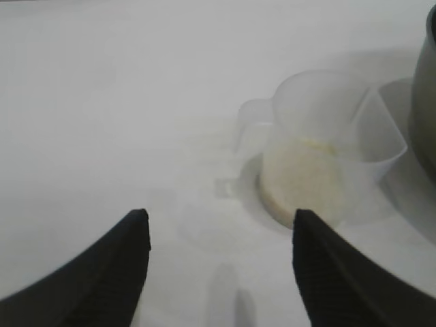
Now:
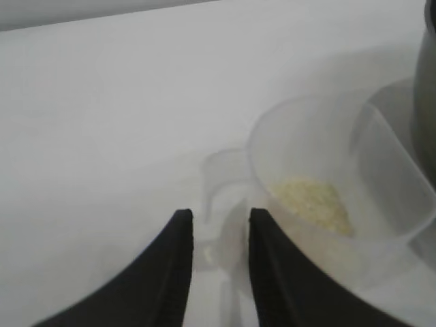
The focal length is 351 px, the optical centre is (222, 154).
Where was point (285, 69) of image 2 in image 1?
[307, 53]
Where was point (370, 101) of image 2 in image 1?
[375, 88]
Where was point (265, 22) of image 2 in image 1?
[295, 12]
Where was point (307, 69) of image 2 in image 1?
[326, 56]
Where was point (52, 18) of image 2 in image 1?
out of view
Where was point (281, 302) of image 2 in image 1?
on the gripper
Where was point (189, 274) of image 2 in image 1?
on the gripper
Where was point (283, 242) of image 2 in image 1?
on the gripper
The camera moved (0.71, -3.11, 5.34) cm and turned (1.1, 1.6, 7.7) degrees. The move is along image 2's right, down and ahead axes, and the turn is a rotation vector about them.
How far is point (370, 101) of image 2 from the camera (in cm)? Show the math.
Match in image 1: (375, 88)
Lens distortion: small
Corrected for the turn = (375, 88) rotated by (-1.1, -1.6, -7.7) degrees = (353, 77)
Parallax in y = 77 - 101 = -24 px
Pixels from centre = 77 - 154 = -77 px
Depth = (focal length * move down - pixels from centre * move ahead) / parallax = (351 * (-3.11) - (-77) * 5.34) / (-24) = (-1091.61 - (-411.18)) / (-24) = -680.43 / (-24) = 28.4 cm
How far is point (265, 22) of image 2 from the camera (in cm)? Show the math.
Match in image 1: (295, 12)
Lens distortion: small
Corrected for the turn = (295, 12) rotated by (-1.1, -1.6, -7.7) degrees = (265, 13)
Parallax in y = 13 - 22 = -9 px, too small to triangulate
Estimated depth ≈ 37.1 cm
